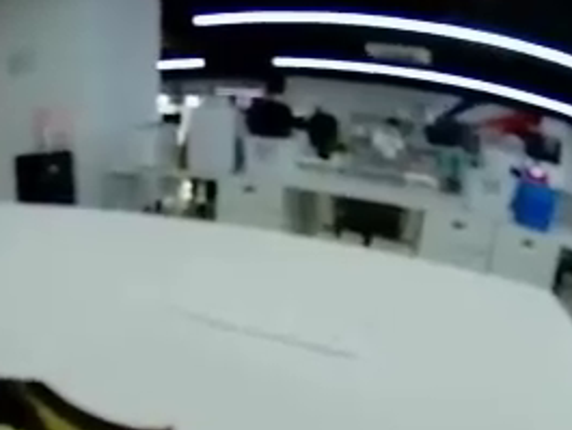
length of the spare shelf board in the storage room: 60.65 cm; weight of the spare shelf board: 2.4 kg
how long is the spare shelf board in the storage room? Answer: 60.65 cm
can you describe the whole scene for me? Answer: a mostly bare white surface fills the front of the view, with a thin dark line on it and something dark and yellowish poking in at the bottom left corner. behind it there's a long white desk or counter with drawers, piled with mixed items, including something bright blue on the right. long white lights run across a dark ceiling, and there's a pale wall on the left.
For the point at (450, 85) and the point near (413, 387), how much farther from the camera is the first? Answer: Around 20.2 feet
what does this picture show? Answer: it's a blurry view across a big white tabletop toward a cluttered work area with white drawers and bright strip lights overhead.
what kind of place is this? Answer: it looks like an indoor workspace, maybe an office or lab.
